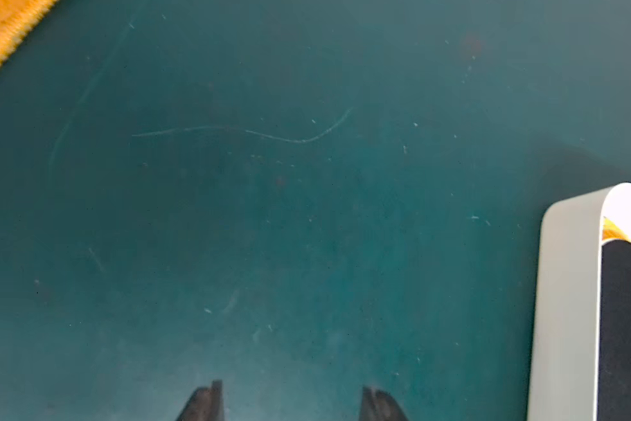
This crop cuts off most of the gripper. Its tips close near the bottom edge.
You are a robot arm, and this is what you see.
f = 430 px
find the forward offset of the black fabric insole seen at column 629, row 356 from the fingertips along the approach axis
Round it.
Roughly 11 centimeters.
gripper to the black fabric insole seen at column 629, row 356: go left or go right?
Right.
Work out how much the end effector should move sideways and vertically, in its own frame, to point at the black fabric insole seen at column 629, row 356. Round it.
19 centimeters to the right; 11 centimeters down.
